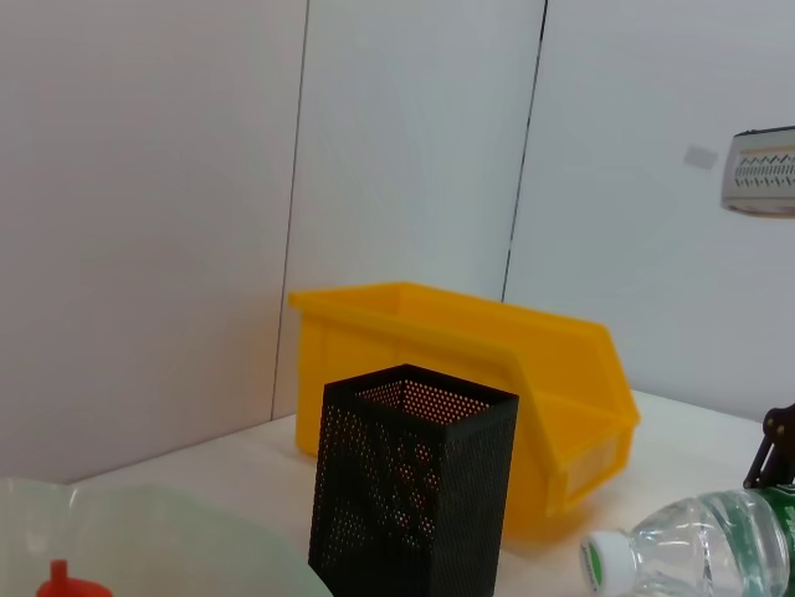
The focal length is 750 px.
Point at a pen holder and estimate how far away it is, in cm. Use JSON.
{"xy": [413, 493], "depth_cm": 33.4}
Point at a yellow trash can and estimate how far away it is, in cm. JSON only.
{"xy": [497, 361], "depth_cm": 43.5}
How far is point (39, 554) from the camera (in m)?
0.34
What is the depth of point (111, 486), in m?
0.47
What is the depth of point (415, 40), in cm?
67.6
